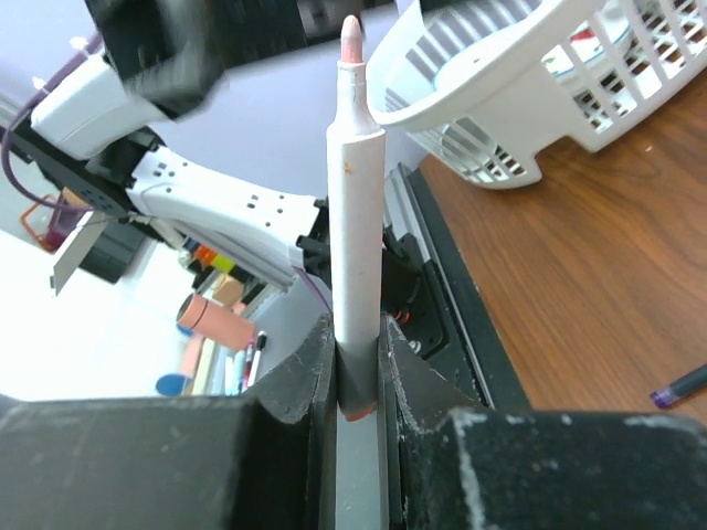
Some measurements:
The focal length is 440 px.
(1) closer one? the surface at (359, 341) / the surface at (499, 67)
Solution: The surface at (359, 341).
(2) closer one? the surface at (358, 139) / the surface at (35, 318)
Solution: The surface at (358, 139).
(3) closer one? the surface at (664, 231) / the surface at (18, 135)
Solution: The surface at (664, 231).
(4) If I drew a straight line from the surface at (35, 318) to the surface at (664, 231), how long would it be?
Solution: About 292.2 cm.
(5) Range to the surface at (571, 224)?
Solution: About 39.3 cm.
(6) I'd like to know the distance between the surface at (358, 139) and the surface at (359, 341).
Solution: About 5.3 cm.
